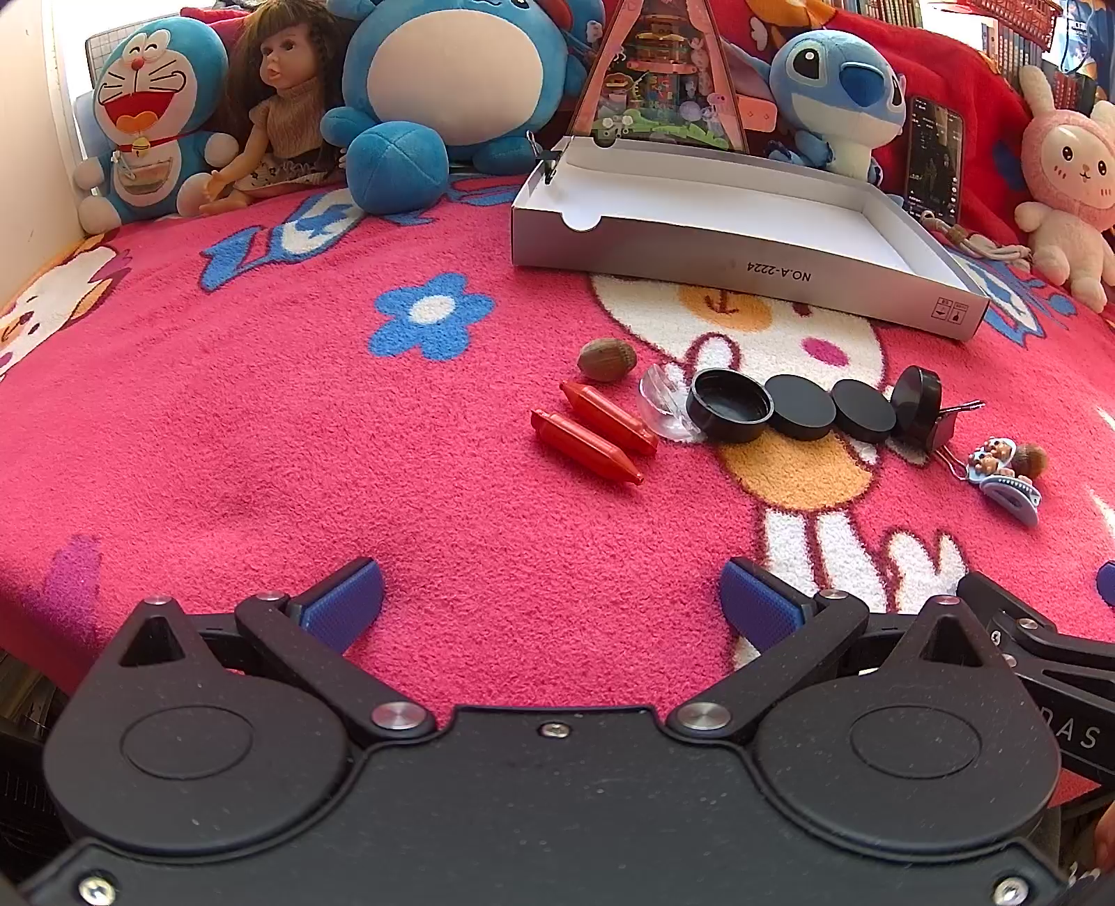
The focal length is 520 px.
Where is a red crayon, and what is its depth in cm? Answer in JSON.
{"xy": [598, 454], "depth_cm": 17.3}
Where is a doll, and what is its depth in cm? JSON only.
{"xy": [288, 58], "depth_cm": 33.4}
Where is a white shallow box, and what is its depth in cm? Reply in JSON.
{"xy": [621, 224], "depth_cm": 25.3}
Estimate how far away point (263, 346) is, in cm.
23.0
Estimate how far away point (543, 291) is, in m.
0.265
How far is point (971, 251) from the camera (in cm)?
37.8
